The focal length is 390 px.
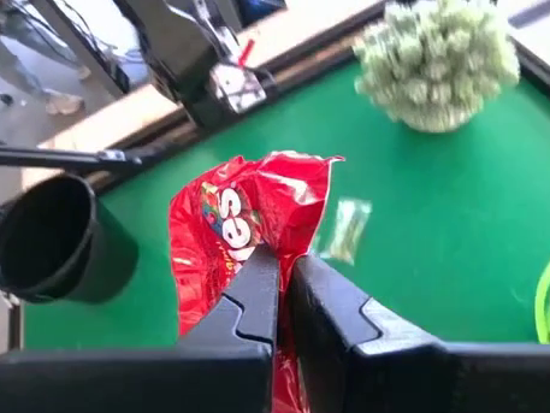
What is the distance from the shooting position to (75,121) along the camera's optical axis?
83.95 inches

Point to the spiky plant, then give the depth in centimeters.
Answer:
[436,60], 37.3 centimeters

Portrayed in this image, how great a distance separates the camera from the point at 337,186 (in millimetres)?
482

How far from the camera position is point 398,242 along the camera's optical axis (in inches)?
16.83

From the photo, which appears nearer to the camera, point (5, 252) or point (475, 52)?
point (475, 52)

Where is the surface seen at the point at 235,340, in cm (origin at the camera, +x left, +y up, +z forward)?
(0.6, -2.0, 6.0)

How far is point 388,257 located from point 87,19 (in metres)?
1.613

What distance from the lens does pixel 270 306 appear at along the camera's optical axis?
0.072 m

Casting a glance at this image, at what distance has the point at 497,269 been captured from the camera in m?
0.388

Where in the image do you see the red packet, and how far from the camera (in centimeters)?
[288,202], 10.1 centimeters

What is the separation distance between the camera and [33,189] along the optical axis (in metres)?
0.470

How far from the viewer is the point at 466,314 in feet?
1.237

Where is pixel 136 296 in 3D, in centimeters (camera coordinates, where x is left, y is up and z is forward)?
(17.6, -11.5, 49.0)

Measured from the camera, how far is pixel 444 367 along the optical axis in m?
0.037

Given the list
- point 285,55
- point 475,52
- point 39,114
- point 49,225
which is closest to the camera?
point 475,52

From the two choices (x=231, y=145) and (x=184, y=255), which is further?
(x=231, y=145)

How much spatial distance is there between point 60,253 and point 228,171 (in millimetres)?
490

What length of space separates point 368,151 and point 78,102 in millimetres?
2113

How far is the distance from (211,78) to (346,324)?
50.2cm
